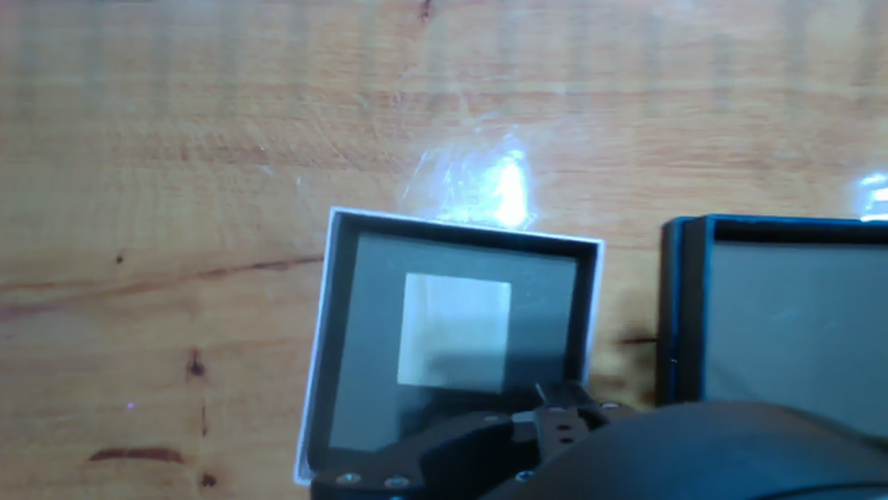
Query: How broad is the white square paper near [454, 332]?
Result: 6.4 centimeters
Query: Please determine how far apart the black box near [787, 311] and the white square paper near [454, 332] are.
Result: 20.6 centimeters
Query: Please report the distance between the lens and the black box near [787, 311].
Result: 38.9 centimeters
